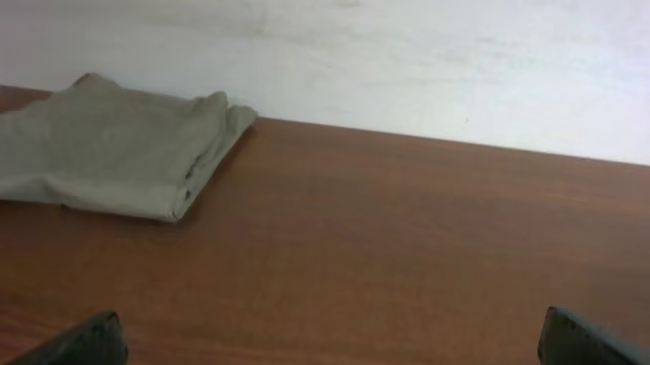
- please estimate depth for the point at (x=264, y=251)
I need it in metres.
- Estimated at 0.379 m.
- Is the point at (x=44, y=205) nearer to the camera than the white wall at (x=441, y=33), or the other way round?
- The point at (x=44, y=205) is the nearer one.
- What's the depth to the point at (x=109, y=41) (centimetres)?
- It's 61.9 cm away.
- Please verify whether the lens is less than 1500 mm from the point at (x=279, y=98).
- yes
